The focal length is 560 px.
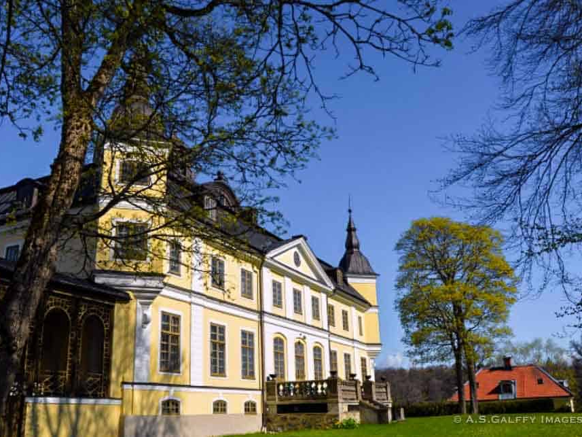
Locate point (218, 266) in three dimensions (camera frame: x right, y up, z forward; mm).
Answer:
(-2819, -1872, 21745)

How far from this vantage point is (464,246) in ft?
98.1

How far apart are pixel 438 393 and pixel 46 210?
237ft

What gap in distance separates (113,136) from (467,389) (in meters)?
47.6

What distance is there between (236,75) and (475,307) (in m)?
24.3

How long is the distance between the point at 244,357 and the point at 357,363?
13.6 metres

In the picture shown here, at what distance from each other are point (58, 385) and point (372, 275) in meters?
26.7

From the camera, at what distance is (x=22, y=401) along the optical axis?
1266cm

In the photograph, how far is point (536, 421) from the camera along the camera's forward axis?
64.8 feet

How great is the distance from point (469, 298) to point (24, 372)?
2238 cm

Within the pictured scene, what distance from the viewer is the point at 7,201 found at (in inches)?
823

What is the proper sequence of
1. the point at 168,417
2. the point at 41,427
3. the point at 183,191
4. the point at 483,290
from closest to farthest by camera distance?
the point at 183,191 < the point at 41,427 < the point at 168,417 < the point at 483,290

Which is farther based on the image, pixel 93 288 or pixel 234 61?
pixel 93 288

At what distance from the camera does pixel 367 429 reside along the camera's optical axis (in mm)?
19223

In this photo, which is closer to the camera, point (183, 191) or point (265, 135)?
point (265, 135)

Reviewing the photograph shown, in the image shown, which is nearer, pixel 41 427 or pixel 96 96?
pixel 96 96

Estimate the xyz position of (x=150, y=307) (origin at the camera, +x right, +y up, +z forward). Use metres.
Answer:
(-4.33, -2.74, 17.26)

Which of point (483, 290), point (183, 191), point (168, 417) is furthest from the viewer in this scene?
point (483, 290)

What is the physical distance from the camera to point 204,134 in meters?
7.71

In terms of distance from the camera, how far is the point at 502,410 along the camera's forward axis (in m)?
36.9

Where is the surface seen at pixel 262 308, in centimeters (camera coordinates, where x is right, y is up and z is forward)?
(-122, -385, 2404)

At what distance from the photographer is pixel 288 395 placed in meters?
22.7

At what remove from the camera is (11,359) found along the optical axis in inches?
235
